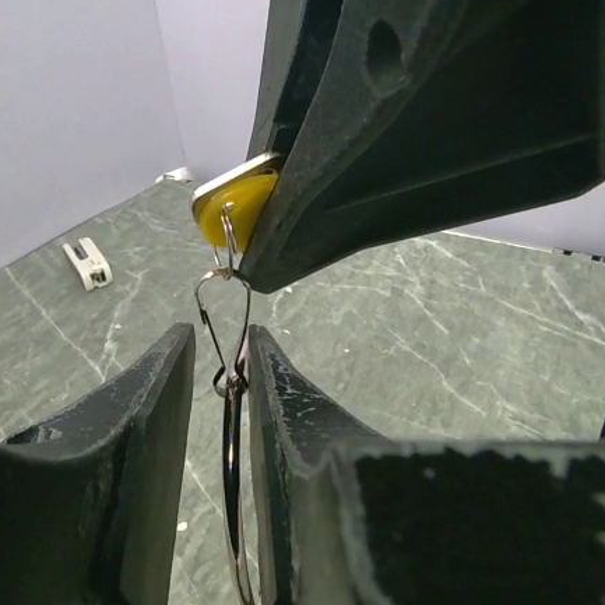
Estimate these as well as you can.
Q1. How far are you from the yellow key? Measure from the fingertips. Roughly is fine.
A1. 0.05 metres

